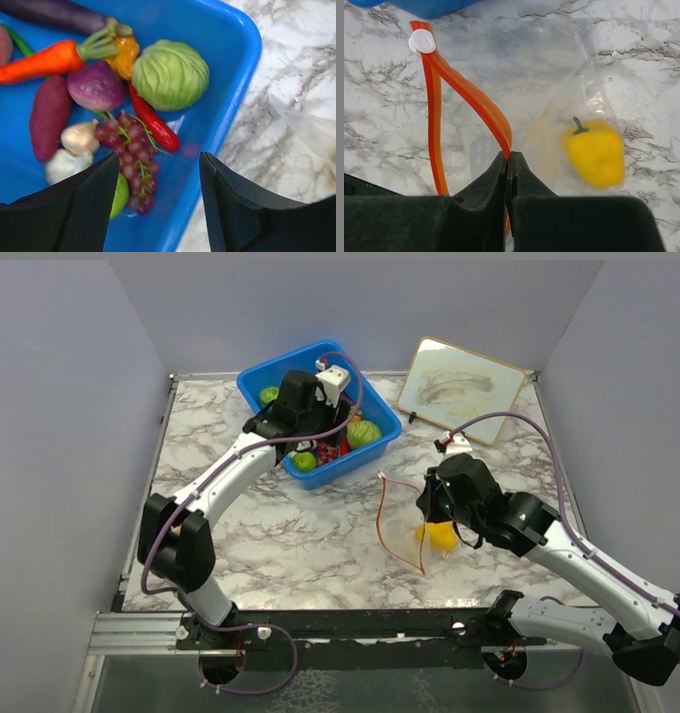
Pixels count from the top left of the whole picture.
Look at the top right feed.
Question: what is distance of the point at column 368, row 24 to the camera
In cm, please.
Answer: Around 42.2 cm.

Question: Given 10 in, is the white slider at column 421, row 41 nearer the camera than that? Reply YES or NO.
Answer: YES.

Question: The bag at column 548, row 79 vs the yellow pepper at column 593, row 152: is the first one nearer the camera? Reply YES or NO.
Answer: NO.

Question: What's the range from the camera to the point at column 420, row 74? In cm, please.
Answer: Around 39.7 cm.

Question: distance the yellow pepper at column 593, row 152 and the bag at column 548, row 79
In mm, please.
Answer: Around 130 mm.

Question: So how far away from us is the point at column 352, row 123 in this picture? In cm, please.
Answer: Around 43.4 cm.

